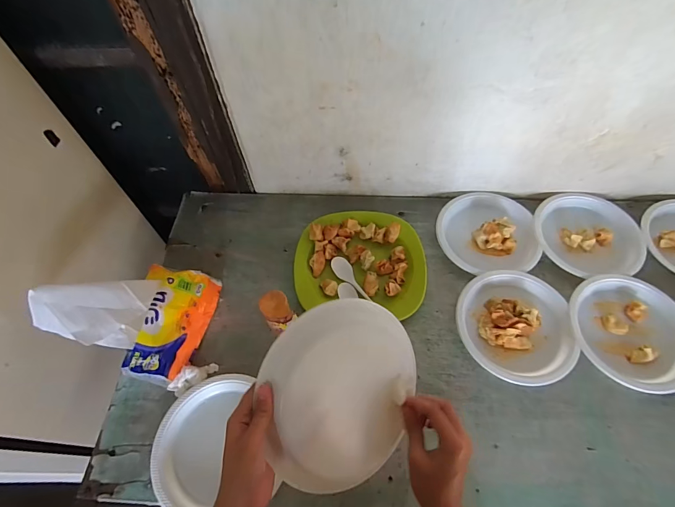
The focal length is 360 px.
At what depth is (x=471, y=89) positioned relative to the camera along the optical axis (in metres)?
0.587

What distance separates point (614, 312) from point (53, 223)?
3.220 feet

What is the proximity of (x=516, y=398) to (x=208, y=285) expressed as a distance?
1.843 ft

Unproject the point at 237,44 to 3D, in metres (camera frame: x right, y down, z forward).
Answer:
(-0.148, -0.308, 0.538)

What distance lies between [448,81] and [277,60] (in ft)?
0.874

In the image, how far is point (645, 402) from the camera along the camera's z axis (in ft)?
1.898

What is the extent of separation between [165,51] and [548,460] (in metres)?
0.856

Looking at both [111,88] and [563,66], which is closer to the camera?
[563,66]

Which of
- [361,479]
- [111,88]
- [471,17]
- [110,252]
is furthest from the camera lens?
[110,252]

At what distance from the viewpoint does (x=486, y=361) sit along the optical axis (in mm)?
623

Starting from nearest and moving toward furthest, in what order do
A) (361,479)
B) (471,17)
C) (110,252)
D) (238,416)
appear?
(238,416) → (361,479) → (471,17) → (110,252)

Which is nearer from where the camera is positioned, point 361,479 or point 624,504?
point 361,479

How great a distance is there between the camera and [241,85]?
1.964ft

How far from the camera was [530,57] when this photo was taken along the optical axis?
53.2 centimetres

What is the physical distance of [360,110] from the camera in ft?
2.082

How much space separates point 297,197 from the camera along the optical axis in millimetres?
837

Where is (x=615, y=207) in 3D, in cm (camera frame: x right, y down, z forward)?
(58.9, -9.8, 77.3)

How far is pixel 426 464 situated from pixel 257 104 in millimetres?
582

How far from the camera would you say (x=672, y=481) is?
53.4 centimetres

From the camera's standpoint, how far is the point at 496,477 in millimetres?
541

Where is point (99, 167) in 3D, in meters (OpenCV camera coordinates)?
(-0.454, -0.164, 0.695)

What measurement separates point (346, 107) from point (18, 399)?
2.315ft

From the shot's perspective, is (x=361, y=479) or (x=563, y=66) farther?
(x=563, y=66)
